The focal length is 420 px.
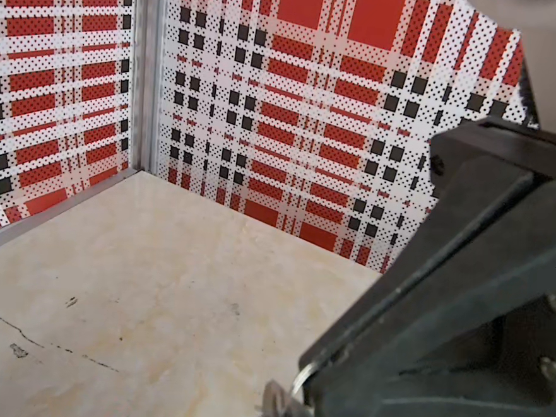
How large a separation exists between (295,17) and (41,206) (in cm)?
48.3

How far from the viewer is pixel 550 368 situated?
0.366 ft

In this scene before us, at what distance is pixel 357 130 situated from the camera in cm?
66.8

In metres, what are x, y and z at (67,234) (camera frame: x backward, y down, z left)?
(-0.596, 0.034, 0.293)

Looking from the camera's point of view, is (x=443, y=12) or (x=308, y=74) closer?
(x=443, y=12)

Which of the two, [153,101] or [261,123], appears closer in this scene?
[261,123]

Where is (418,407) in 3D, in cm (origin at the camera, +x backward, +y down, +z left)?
(-11.0, 4.8, -3.6)

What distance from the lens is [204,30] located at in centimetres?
70.1

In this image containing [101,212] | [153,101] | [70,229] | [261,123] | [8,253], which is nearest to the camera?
[8,253]

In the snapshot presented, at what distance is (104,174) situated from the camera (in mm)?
781

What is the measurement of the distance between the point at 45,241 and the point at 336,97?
1.512 feet

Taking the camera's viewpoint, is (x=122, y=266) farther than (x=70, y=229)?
No

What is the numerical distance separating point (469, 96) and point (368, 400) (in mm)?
574

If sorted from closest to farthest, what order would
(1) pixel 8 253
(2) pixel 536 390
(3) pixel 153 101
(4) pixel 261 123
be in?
(2) pixel 536 390
(1) pixel 8 253
(4) pixel 261 123
(3) pixel 153 101

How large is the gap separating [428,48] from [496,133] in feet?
1.643

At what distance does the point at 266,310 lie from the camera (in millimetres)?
554

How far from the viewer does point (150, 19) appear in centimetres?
71.2

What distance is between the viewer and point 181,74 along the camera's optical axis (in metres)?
0.750

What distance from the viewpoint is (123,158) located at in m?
0.810

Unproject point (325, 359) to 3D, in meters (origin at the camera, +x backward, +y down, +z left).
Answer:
(-0.105, 0.034, -0.012)

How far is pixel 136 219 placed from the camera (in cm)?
65.7

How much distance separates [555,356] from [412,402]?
38mm

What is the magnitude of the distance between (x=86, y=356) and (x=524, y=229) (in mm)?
451
